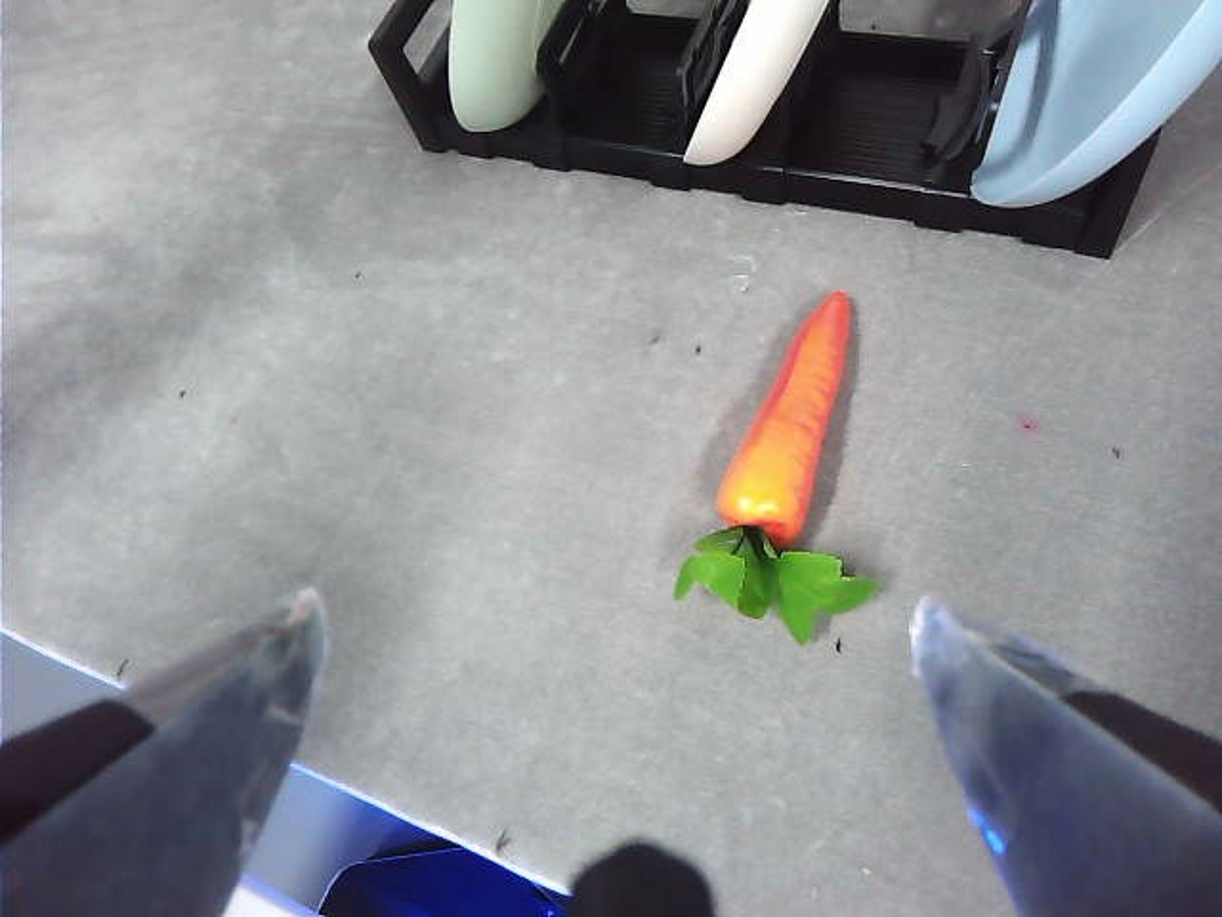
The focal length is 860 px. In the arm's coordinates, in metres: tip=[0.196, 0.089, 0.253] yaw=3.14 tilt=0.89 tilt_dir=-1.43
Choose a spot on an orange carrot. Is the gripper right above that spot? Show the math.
Orange carrot: at (770, 476)
Where the gripper would land: (723, 817)
Offset right in the picture ≈ 0.029 m
Offset up in the picture ≈ 0.129 m
Picture right, in the arm's axes = (cos(yaw), sin(yaw)) = (cos(3.14), sin(3.14)) = (-1.000, 0.002)
Picture up, in the arm's axes = (-sin(yaw), cos(yaw)) = (-0.002, -1.000)
Move = offset right × picture right + offset up × picture up = 0.029 × (-1.000, 0.002) + 0.129 × (-0.002, -1.000) = (-0.029, -0.129) m
New position = tip + move = (0.196, 0.089) + (-0.029, -0.129) = (0.167, -0.040) m
Distance to move = √((-0.029)² + (-0.129)²) = 0.132 m
Lined up (within 0.02 m)? 0.132 ≥ 0.02, so no
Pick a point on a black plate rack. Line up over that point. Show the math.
Black plate rack: at (875, 128)
Where the gripper would land: (723, 817)
Offset right in the picture ≈ 0.101 m
Offset up in the picture ≈ 0.343 m
Picture right, in the arm's axes = (cos(yaw), sin(yaw)) = (cos(3.14), sin(3.14)) = (-1.000, 0.002)
Picture up, in the arm's axes = (-sin(yaw), cos(yaw)) = (-0.002, -1.000)
Move = offset right × picture right + offset up × picture up = 0.101 × (-1.000, 0.002) + 0.343 × (-0.002, -1.000) = (-0.102, -0.343) m
New position = tip + move = (0.196, 0.089) + (-0.102, -0.343) = (0.094, -0.254) m
Distance to move = √((-0.102)² + (-0.343)²) = 0.358 m
Lined up before the move (within 0.02 m)? 0.358 ≥ 0.02, so no
